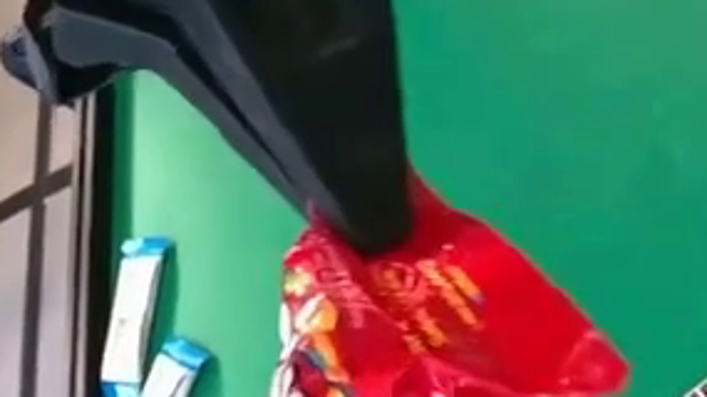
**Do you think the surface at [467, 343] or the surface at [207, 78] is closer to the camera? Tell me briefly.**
Looks like the surface at [467, 343].

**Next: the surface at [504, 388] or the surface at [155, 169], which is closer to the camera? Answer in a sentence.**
The surface at [504, 388] sits closer.

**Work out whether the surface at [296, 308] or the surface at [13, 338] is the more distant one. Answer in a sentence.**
The surface at [13, 338] is deeper.

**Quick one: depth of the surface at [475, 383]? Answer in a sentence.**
The depth is 4.6in.

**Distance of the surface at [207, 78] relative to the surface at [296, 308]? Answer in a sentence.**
It's about 1.8in.

